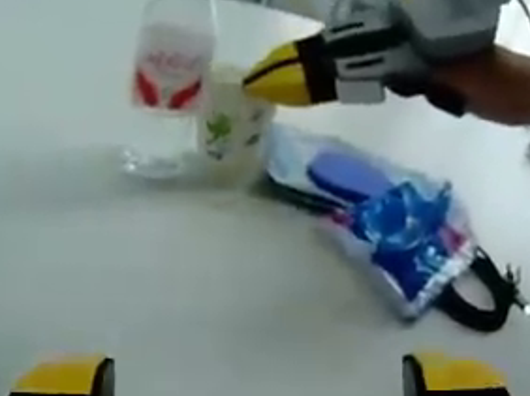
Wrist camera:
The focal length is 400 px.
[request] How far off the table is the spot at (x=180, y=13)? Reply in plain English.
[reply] Its height is 13.3 cm.
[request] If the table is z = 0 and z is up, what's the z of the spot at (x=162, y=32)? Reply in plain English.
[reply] It's 11.8 cm up.
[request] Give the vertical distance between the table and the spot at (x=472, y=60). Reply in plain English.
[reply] It's 17.7 cm up.
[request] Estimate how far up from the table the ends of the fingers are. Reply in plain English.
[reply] I'd estimate 8.2 cm.
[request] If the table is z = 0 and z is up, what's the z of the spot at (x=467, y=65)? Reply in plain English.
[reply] It's 17.3 cm up.
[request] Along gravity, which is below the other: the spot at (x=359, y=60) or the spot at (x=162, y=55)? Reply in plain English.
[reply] It's the spot at (x=162, y=55).
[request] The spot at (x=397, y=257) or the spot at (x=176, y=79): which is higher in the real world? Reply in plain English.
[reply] The spot at (x=176, y=79) is higher.
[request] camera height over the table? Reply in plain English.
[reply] It's 19.1 cm up.
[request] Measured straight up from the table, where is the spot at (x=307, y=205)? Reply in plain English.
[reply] Its height is 0.0 cm.
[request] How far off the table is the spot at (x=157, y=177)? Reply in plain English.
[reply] Its height is 0.0 cm.
